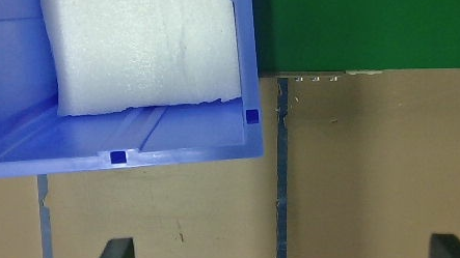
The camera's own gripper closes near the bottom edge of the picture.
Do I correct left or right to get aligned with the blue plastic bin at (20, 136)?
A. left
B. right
A
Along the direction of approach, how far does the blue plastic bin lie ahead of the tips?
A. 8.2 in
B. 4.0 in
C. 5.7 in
A
